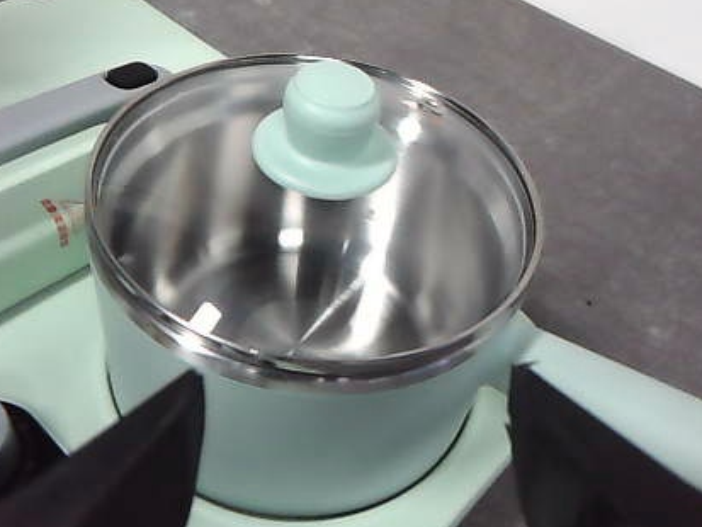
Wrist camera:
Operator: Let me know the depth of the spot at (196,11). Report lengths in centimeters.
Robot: 63.2 centimeters
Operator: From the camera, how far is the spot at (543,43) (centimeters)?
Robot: 67.4 centimeters
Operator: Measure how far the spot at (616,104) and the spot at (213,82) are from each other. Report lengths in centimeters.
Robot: 42.1 centimeters
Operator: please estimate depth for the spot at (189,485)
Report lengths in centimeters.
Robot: 11.4 centimeters
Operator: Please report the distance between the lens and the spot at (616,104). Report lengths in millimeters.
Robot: 618 millimeters
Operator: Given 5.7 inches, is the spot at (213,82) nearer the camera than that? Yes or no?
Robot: No
